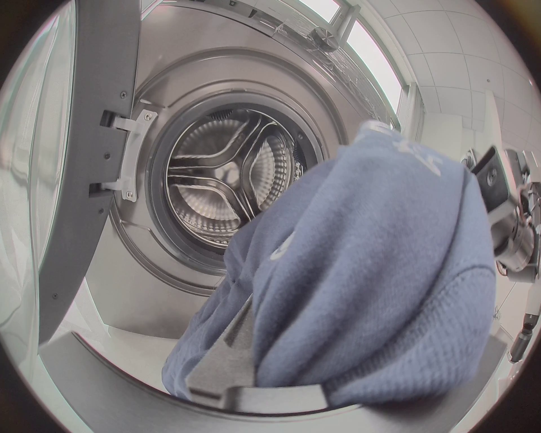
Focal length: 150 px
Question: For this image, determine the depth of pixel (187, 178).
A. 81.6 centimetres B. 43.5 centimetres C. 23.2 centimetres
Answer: B. 43.5 centimetres

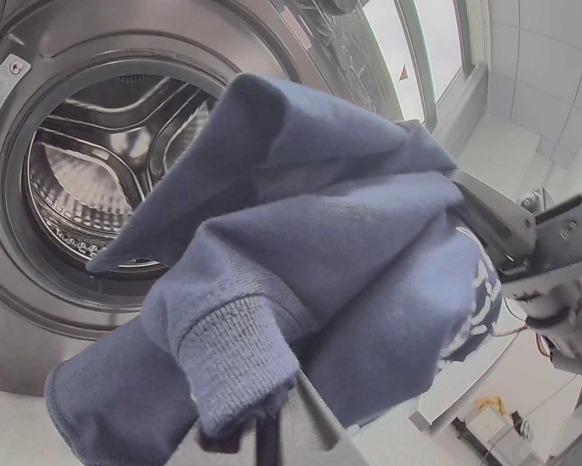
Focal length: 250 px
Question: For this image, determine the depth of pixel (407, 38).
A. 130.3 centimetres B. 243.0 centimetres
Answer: A. 130.3 centimetres

